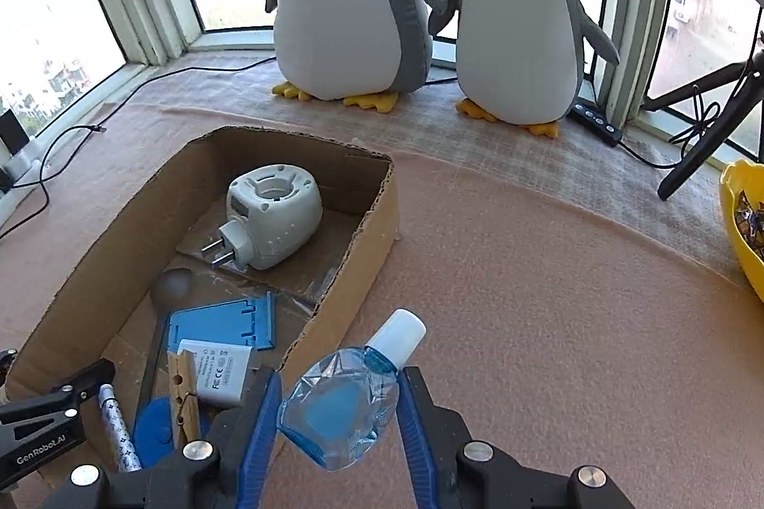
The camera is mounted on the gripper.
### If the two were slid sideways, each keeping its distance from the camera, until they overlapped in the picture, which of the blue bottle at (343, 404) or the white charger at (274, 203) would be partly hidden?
the white charger

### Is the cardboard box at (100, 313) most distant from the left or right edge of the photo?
right

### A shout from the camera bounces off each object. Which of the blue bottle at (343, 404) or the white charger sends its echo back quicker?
the blue bottle

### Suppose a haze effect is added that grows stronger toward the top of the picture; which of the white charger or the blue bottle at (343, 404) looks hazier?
the white charger

